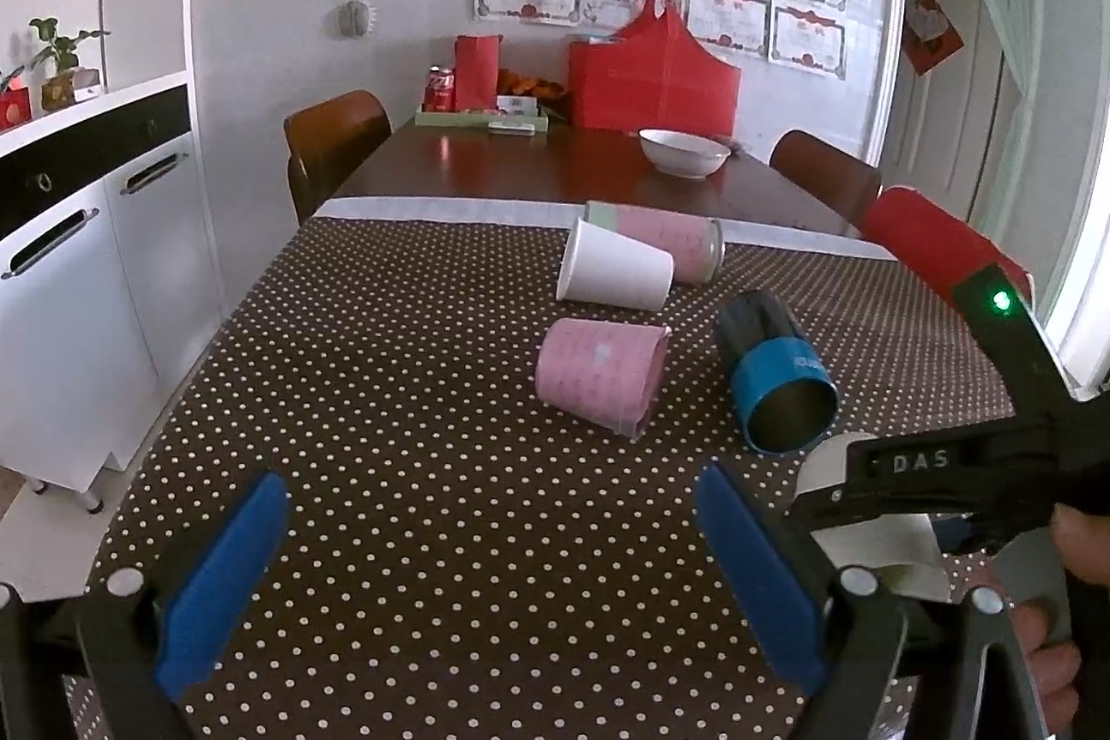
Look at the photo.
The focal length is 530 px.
If the pink cup seen at (600, 371) were nudged slightly to the right from the camera's view, would the pink cup seen at (600, 371) and the blue cup seen at (786, 399) end up closer together or further apart?
closer together
For someone standing opposite the camera and facing it, is the blue cup seen at (786, 399) to their left or right of the white paper cup seen at (605, 267)?
left
